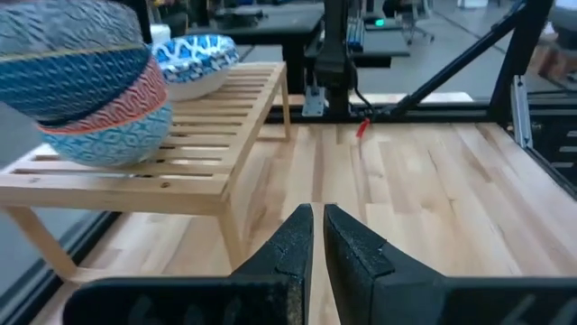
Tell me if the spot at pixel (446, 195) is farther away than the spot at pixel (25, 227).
yep
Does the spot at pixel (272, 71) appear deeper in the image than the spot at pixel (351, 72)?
nope
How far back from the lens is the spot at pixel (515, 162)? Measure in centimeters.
It's about 52.4 centimeters away.
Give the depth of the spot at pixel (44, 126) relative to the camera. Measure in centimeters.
23.9 centimeters, roughly.
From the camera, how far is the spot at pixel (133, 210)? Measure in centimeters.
Its depth is about 27.1 centimeters.
